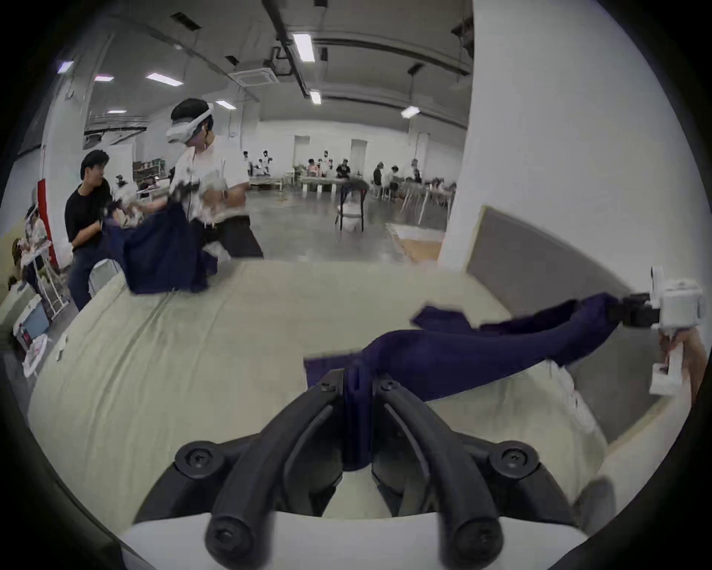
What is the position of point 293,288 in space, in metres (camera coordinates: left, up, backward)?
(0.223, -0.011, -0.730)

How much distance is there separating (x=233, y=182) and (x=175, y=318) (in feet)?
2.472

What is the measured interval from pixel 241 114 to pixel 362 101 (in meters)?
4.412

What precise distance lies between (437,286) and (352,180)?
93.20 inches

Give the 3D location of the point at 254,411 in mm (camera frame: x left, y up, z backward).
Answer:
(202, -251, -341)

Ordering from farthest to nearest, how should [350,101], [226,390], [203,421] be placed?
[350,101] → [226,390] → [203,421]

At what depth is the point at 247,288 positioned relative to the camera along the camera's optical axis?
70.0cm

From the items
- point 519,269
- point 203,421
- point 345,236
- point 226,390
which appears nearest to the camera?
point 203,421

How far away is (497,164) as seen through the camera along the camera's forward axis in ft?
2.899

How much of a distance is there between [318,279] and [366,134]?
7.544m

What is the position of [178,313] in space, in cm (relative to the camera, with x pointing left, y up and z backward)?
(57.7, -8.8, -52.6)

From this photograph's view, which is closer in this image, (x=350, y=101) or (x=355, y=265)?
(x=355, y=265)

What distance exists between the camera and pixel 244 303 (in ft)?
2.046

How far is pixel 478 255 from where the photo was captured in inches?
37.59

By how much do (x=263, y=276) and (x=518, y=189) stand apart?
124.9 cm

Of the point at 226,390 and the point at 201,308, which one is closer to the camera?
the point at 226,390

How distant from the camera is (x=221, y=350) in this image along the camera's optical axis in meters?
0.451

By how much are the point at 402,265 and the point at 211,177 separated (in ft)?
3.599

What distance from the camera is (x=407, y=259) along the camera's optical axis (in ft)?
7.745

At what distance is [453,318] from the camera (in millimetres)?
641

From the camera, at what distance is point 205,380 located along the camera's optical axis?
368 millimetres

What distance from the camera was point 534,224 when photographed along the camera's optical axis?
2.283 feet

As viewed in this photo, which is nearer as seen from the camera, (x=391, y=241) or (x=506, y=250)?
(x=506, y=250)
